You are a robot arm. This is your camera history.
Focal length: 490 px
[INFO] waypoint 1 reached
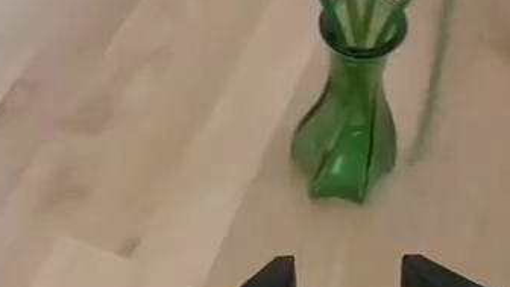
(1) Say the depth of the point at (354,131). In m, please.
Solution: 0.255 m
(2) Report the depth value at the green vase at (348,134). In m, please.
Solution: 0.259 m
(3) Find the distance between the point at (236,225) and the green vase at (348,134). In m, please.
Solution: 0.093 m
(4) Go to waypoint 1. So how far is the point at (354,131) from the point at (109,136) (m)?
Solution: 0.171 m
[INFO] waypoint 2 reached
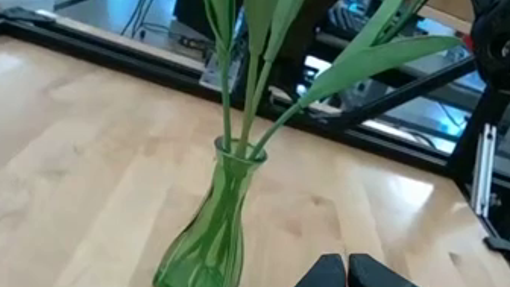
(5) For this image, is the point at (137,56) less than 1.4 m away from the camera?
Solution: yes
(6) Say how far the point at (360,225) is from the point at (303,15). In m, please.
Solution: 0.299 m
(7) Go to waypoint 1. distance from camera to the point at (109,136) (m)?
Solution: 0.341 m
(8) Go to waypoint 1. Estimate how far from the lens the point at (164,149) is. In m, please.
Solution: 0.333 m
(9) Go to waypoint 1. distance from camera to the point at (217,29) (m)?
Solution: 0.379 m
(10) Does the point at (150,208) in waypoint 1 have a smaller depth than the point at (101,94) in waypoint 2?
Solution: yes
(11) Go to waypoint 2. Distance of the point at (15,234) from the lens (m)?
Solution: 0.382 m
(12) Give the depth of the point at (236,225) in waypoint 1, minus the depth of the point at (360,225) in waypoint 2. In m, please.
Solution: -0.258 m
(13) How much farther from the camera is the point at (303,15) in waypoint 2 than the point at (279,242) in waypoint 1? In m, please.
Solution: 0.389 m
